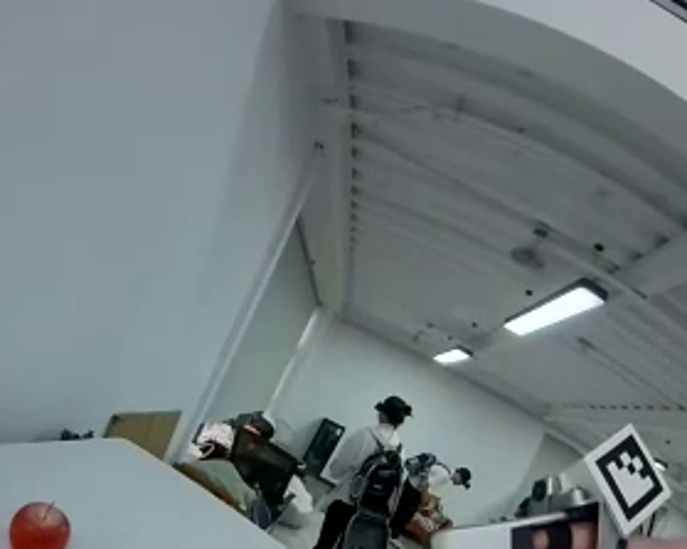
Prompt: What depth does the camera see the apple near (x=40, y=530) at?
Response: 0.25 m.

Prompt: depth of the spot at (x=227, y=235)
Response: Roughly 1.49 m from the viewpoint.

Prompt: What's the additional depth of the spot at (x=323, y=343) compared with the spot at (x=461, y=242)?
Response: The spot at (x=323, y=343) is 2.44 m farther back.

Prompt: From the camera, how far is the spot at (x=382, y=326)?
Response: That's 5.62 m.

Prompt: depth from camera for the spot at (x=449, y=444)
Response: That's 5.48 m.

